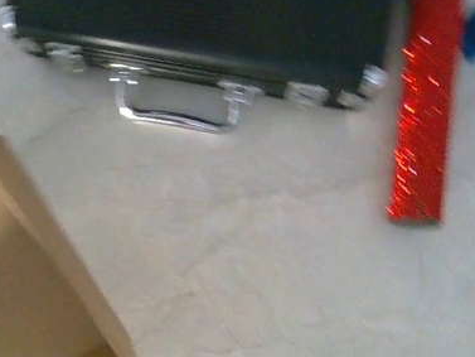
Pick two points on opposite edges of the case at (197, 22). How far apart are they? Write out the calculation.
True size ≈ 29.3 cm
Opposite edges: (1, 22), (388, 22)
Apparent size = 388 - 1 = 387 px
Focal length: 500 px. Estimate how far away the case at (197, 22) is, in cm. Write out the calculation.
Distance from the camera = focal length × true size / apparent size = 500 × 29.3 / 387 = 37.9 cm
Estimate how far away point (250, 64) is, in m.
0.36
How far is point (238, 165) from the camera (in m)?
0.42
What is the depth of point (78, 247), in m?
0.42
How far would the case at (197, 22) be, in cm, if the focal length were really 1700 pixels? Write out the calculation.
Distance from the camera = focal length × true size / apparent size = 1700 × 29.3 / 387 = 128.7 cm
